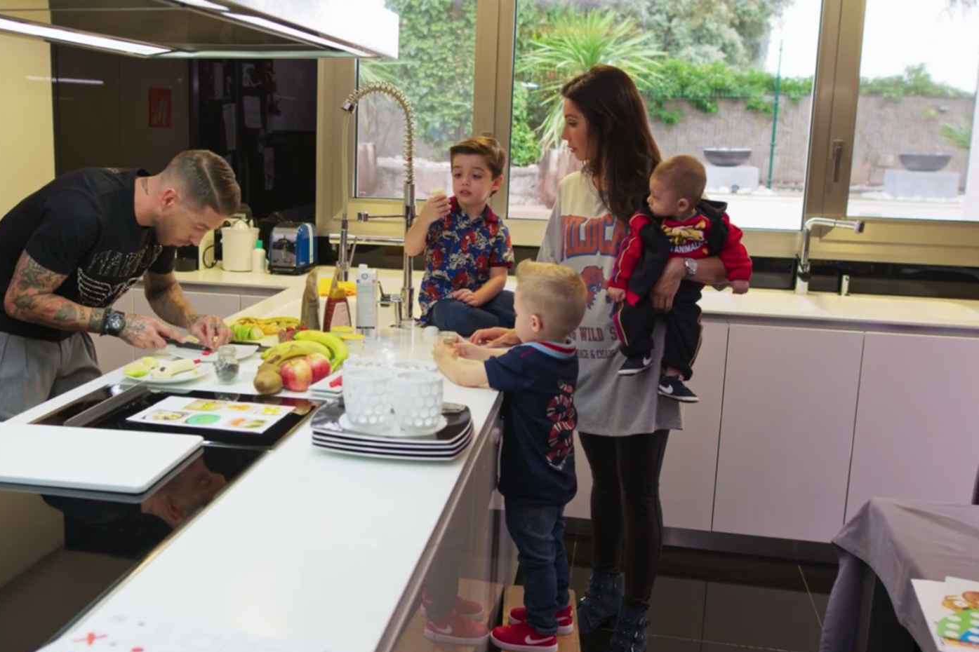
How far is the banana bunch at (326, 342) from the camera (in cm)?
262.3
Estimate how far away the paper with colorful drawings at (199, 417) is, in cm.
213.1
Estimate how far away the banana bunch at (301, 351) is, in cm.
244.3
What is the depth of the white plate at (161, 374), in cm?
236.1
